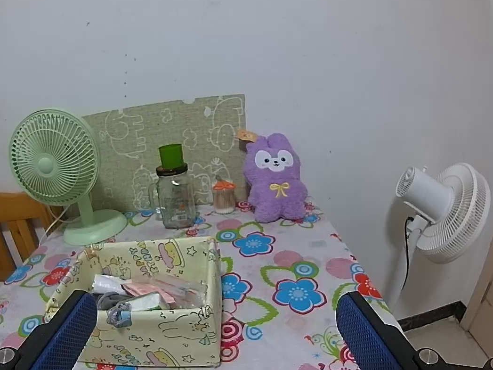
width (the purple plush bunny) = 0.123 m
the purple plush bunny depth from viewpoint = 0.649 m
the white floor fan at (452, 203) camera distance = 0.569 m
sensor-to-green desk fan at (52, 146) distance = 0.502 m
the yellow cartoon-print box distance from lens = 0.281 m
